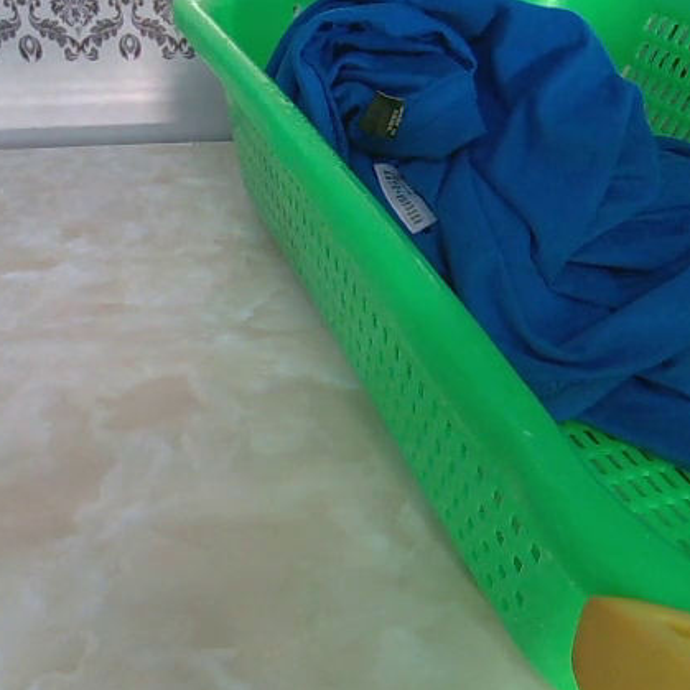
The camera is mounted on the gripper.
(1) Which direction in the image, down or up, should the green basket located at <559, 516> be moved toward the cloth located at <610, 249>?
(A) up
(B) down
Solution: A
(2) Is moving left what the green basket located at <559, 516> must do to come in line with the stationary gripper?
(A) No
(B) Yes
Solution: B
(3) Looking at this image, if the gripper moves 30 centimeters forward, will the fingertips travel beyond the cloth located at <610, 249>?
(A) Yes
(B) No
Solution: A
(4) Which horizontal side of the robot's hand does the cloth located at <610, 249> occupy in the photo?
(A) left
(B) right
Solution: B
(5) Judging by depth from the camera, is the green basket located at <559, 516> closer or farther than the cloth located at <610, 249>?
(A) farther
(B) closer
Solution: B
